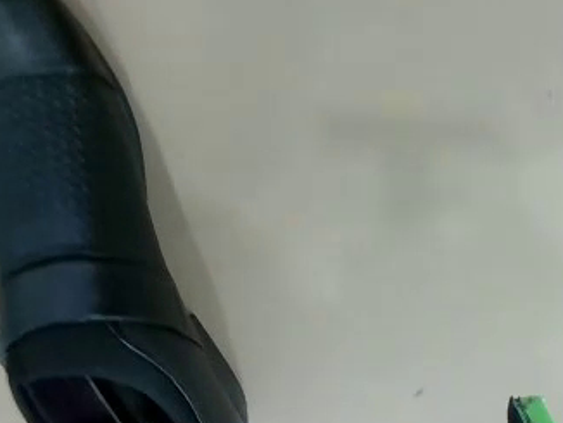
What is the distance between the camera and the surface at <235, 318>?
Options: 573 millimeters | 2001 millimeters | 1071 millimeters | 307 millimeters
307 millimeters

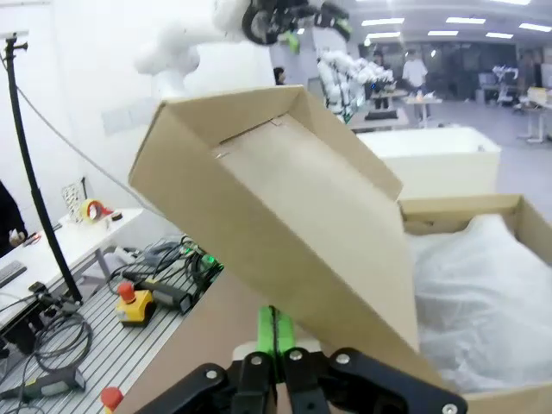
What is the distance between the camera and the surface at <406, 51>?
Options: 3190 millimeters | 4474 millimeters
4474 millimeters

